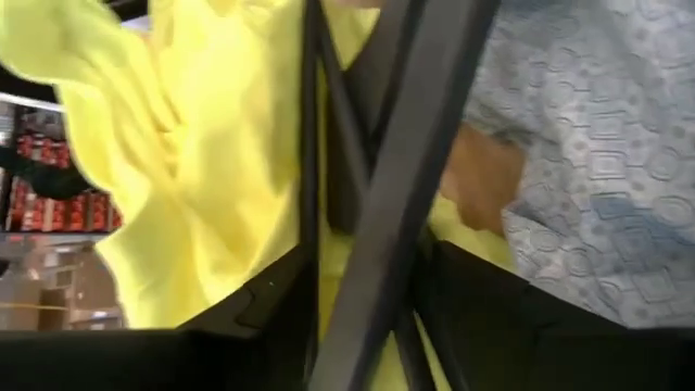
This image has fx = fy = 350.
1. left/right + up/down from the tool axis to the pale blue fabric at pixel (582, 93)
6.9 centimetres right and 4.6 centimetres up, then it's aligned.
